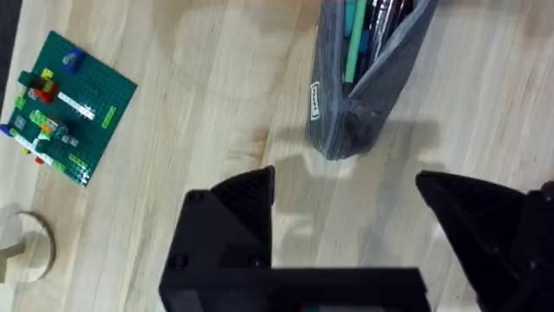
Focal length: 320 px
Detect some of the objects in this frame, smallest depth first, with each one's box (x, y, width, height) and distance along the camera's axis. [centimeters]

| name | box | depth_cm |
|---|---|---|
| dark gray pencil case | [306, 0, 131, 159] | 27.7 |
| black pen | [368, 0, 31, 64] | 31.9 |
| green pen | [345, 0, 22, 83] | 32.2 |
| blue lego brick | [62, 47, 25, 27] | 42.3 |
| green lego baseplate | [8, 31, 129, 155] | 43.0 |
| red lego brick | [33, 84, 25, 19] | 43.7 |

